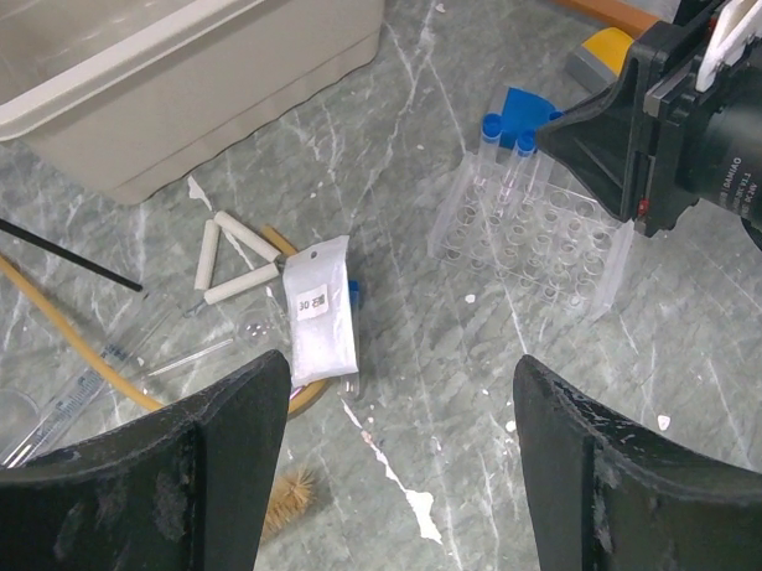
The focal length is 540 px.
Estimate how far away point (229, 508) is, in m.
0.104
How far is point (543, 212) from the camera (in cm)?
41.3
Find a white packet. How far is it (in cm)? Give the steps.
Pixel: (316, 269)
Endpoints: (314, 245), (324, 378)
Apparent span = sqrt((324 - 314)^2 + (378 - 245)^2) = 133 px
Physical span: about 9.5 cm
Depth = focal length * physical span / apparent span = 540 * 9.5 / 133 = 38.6 cm
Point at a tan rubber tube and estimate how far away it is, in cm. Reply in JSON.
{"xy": [1, 265], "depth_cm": 38.7}
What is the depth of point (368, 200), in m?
0.415
